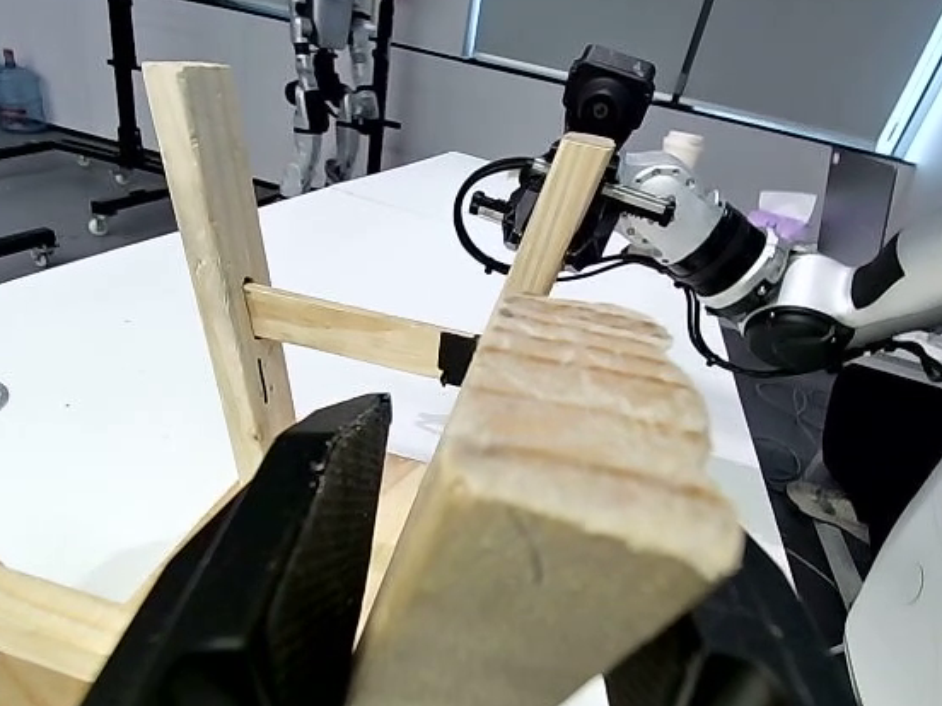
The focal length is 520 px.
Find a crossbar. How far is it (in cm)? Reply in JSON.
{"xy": [345, 329], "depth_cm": 22.2}
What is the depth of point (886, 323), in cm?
35.4
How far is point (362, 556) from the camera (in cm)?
8.0
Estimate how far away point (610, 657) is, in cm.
6.0
